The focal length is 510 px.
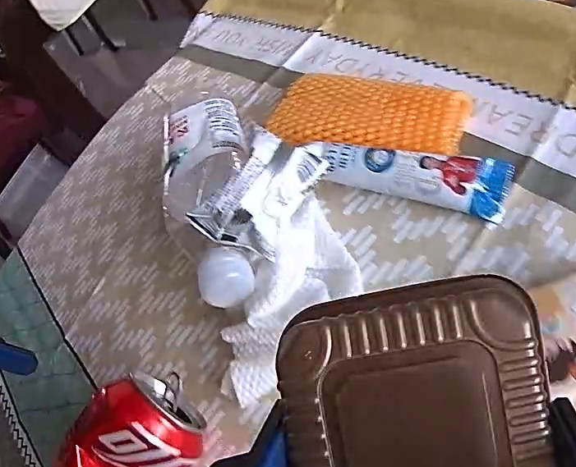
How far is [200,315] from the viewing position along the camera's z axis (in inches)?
12.72

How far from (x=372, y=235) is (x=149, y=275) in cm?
17.0

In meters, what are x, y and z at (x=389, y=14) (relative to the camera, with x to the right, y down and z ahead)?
(0.078, -0.192, 0.406)

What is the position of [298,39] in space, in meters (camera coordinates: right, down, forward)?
(0.003, -0.182, 0.454)

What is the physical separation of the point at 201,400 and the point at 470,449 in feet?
0.734

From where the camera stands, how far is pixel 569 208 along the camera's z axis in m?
0.249

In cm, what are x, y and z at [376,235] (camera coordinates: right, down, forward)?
(5.2, 0.1, 29.5)

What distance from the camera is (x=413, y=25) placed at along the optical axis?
38.7 centimetres

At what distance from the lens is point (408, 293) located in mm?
103

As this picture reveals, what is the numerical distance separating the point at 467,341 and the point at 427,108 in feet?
0.758

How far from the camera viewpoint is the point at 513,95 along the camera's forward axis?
309mm

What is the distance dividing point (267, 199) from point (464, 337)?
19.7 centimetres

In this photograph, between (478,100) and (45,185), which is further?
(45,185)

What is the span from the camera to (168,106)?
0.491 m

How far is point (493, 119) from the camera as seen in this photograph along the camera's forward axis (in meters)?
0.306

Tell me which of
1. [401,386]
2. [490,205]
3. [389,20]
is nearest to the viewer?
[401,386]

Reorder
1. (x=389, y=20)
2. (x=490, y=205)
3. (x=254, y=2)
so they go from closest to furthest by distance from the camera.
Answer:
1. (x=490, y=205)
2. (x=389, y=20)
3. (x=254, y=2)

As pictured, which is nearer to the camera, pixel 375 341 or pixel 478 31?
pixel 375 341

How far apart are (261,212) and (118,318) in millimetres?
154

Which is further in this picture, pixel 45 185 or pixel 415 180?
pixel 45 185

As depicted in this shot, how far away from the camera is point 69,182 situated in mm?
504

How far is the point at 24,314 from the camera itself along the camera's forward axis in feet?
1.395

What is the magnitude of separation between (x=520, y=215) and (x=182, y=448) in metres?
0.224
